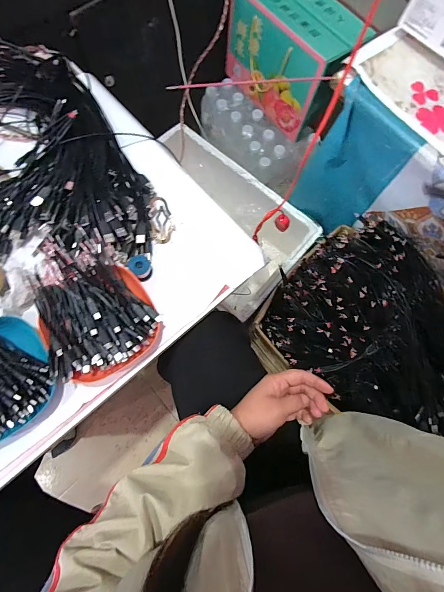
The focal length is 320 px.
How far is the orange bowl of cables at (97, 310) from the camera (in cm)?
41.8
